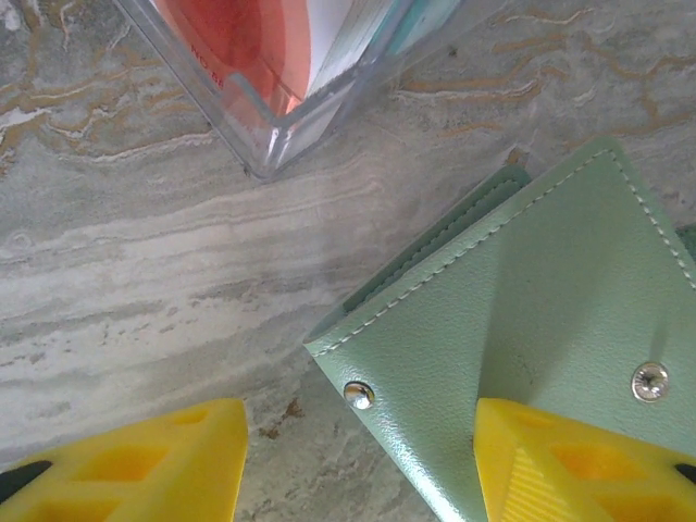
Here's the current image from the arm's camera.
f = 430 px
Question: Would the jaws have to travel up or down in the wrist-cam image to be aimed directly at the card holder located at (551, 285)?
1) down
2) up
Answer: 2) up

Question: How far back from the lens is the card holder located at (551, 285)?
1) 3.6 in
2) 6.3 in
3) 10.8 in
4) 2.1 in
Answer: 1) 3.6 in

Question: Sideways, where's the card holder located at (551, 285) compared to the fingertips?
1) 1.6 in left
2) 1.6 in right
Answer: 2) 1.6 in right

